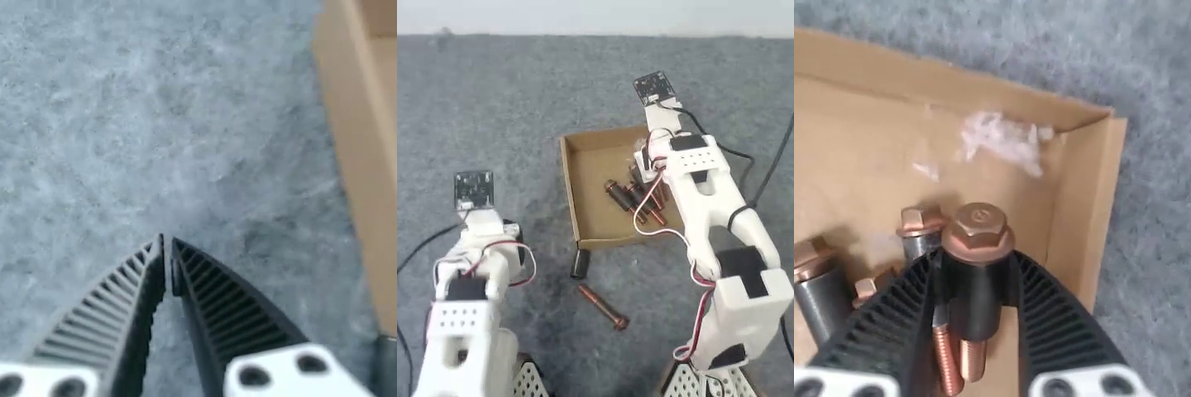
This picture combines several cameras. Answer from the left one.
distance camera to the carpet at (66, 125): 170mm.
distance camera to the point at (261, 78): 181mm.
the point at (388, 266) or the point at (221, 329) nearer camera: The point at (221, 329).
